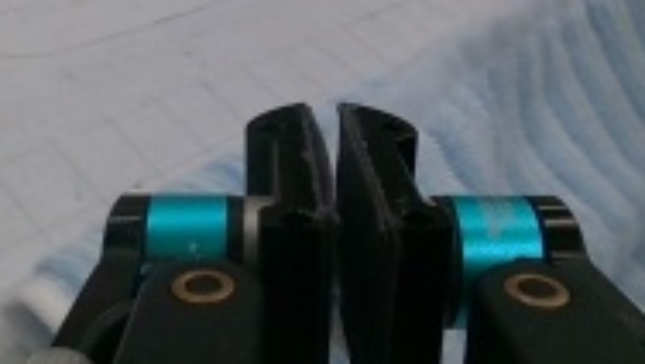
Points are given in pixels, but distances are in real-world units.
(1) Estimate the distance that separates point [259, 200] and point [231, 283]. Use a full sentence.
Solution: The straight-line distance between point [259, 200] and point [231, 283] is 0.7 in.
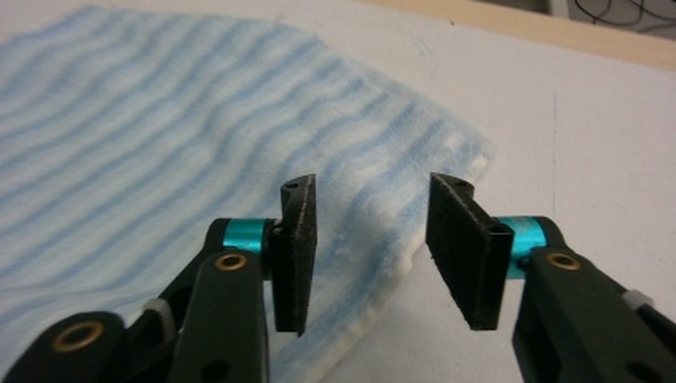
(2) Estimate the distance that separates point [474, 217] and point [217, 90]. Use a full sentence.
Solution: The straight-line distance between point [474, 217] and point [217, 90] is 6.8 in.
